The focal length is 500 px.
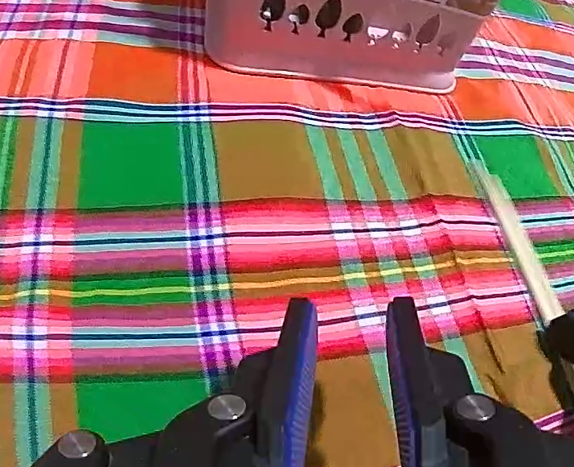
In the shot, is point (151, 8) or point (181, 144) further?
point (151, 8)

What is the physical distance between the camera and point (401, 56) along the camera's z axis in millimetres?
247

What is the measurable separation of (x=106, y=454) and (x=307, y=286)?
11.4 cm

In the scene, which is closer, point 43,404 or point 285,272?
point 43,404

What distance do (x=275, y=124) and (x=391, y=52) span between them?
7.9 centimetres

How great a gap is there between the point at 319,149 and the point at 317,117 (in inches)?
0.79

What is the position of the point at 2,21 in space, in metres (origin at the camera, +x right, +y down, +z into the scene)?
(-0.152, -0.103, 0.208)

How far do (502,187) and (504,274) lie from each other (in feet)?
0.18

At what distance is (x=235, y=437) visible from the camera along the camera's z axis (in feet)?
0.27

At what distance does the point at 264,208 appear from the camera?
193 mm

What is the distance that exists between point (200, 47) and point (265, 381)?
19.5 centimetres

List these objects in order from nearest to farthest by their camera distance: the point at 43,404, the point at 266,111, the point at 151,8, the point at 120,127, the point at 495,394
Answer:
the point at 43,404 → the point at 495,394 → the point at 120,127 → the point at 266,111 → the point at 151,8

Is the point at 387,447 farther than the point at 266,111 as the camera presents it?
No

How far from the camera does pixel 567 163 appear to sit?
258mm

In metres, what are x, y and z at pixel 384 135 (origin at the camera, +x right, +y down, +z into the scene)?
(0.047, -0.047, 0.233)

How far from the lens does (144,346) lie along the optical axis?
0.15 m

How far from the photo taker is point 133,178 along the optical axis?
186 mm

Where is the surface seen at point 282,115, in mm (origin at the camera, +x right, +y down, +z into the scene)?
(-3, -54, 222)

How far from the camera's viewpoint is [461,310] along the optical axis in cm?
18.8

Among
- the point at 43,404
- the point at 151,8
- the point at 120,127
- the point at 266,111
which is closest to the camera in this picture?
the point at 43,404

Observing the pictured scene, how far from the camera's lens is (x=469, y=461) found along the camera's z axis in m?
0.07

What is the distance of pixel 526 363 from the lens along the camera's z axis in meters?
0.18

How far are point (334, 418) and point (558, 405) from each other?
0.10m
